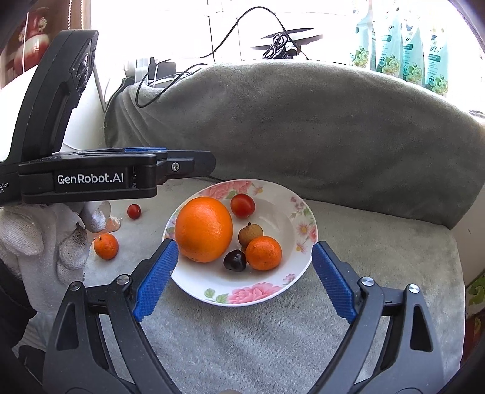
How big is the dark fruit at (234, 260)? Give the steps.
Physical size ≈ 2.4 cm
Edge pixels: (223, 260), (246, 260)
Apparent size = 246 - 223 = 23 px
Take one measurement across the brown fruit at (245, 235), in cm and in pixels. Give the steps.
Physical size ≈ 2.9 cm
Edge pixels: (238, 241), (260, 226)
Apparent size = √((260 - 238)² + (241 - 226)²) = 27 px
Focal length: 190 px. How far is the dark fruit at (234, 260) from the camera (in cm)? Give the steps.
Distance = focal length · physical size / apparent size = 190 · 2.4 / 23 = 19.8 cm
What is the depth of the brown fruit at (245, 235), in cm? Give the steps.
Distance = focal length · physical size / apparent size = 190 · 2.9 / 27 = 20.4 cm
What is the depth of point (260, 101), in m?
0.206
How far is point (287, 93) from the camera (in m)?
0.191
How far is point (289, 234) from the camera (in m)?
0.211
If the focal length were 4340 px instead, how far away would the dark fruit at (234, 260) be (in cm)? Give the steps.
Distance = focal length · physical size / apparent size = 4340 · 2.4 / 23 = 452.9 cm
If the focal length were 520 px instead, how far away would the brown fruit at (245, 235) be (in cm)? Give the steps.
Distance = focal length · physical size / apparent size = 520 · 2.9 / 27 = 55.9 cm
